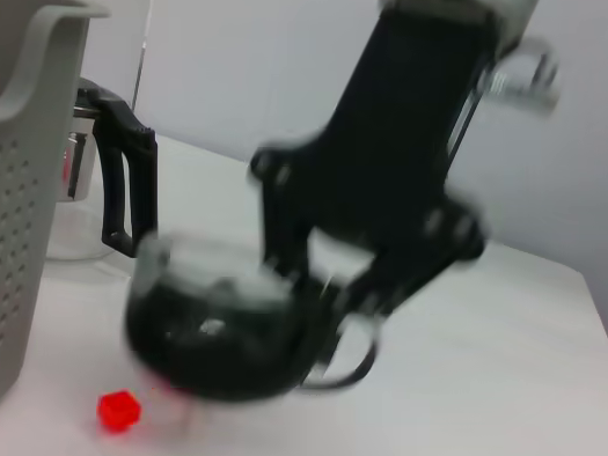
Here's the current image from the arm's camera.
* **sensor-to-point at (x=558, y=412) distance:** 0.499 meters
* **the point at (x=548, y=166) vs the point at (x=136, y=449) farther:** the point at (x=548, y=166)
* **measured depth of the point at (x=473, y=381):** 0.507 meters
* **distance from the point at (x=6, y=197) to the point at (x=506, y=184):** 0.686 meters
* **the point at (x=506, y=184) to the point at (x=6, y=197) depth separation:** 0.582 meters
* **the point at (x=57, y=51) camera range:** 0.275 meters
* **the point at (x=473, y=381) to the point at (x=57, y=51) straight line:** 0.363 meters
* **spatial distance the point at (x=558, y=412) to the point at (x=548, y=166):** 0.414 meters
